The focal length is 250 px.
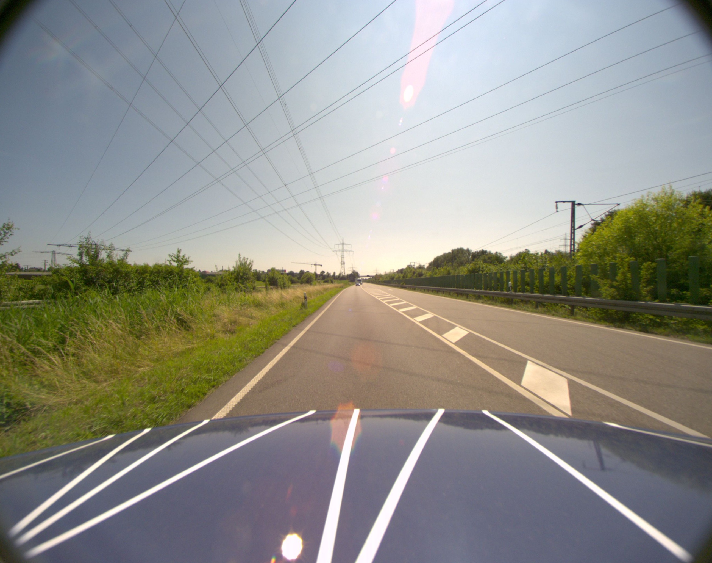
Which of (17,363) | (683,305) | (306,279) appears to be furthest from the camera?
(306,279)

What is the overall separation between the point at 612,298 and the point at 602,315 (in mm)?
803

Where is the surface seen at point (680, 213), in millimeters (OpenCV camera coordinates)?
(11893, -2613, 9195)

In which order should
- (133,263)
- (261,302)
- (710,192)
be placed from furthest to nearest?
(710,192)
(133,263)
(261,302)

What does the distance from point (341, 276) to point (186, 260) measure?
148 ft

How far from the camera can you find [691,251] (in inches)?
353

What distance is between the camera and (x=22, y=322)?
4755 millimetres

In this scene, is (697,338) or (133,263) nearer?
(697,338)

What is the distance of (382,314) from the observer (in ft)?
39.5

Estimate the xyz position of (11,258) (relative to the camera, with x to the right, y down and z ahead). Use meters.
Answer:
(-13.06, -0.97, 9.44)

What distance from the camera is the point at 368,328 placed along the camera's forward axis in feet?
29.6

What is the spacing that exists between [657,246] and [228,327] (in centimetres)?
1625

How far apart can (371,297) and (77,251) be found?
1968 cm

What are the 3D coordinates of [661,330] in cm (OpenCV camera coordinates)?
(853, 130, 701)

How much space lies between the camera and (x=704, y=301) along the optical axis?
7.34m

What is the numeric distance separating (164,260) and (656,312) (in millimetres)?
24645

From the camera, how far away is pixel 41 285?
37.4ft

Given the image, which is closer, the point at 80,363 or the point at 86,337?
the point at 80,363

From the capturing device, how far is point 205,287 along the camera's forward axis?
22537 mm

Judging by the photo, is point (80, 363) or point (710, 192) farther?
point (710, 192)

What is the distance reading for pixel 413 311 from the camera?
1302cm

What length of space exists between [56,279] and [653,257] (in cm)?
2550

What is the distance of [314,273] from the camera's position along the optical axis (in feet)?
236
